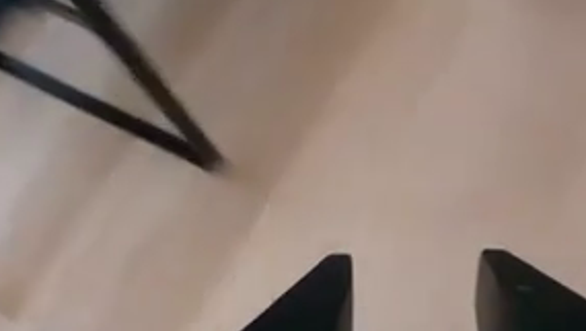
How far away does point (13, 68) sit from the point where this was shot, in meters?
0.455
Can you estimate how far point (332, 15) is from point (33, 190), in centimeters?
21.1
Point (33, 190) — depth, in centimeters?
41.5
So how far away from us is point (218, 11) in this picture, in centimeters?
43.7
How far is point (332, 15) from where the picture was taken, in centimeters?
41.7
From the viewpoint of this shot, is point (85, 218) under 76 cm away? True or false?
true
